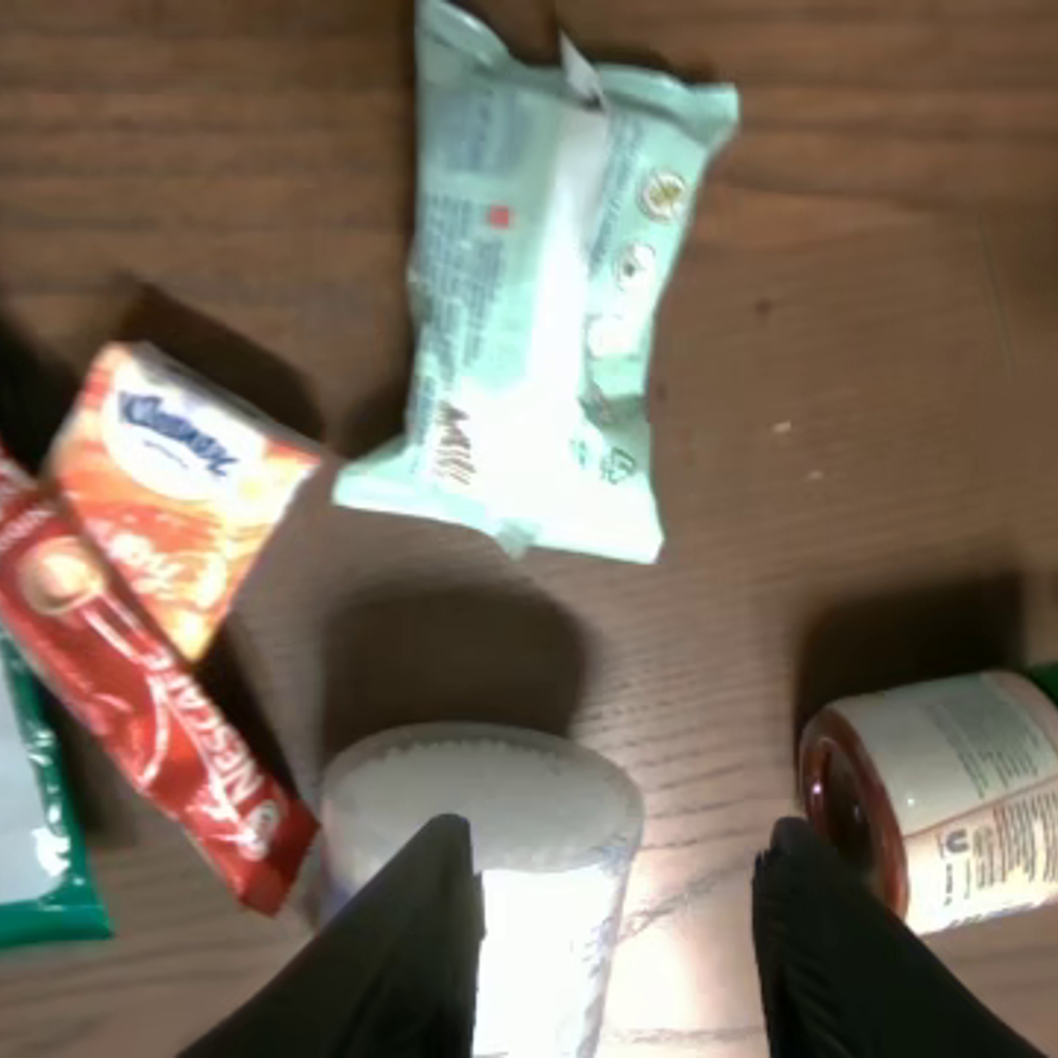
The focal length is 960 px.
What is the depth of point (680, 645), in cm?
29.0
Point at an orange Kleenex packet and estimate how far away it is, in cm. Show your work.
Pixel: (180, 471)
Endpoints: (59, 433), (257, 555)
Size in the image = √((257 - 59)² + (555 - 433)²) = 233 px
Real size ≈ 5.2 cm
Distance = focal length · real size / size in the image = 960 · 5.2 / 233 = 21.4 cm
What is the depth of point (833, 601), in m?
0.297
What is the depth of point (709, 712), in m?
0.296
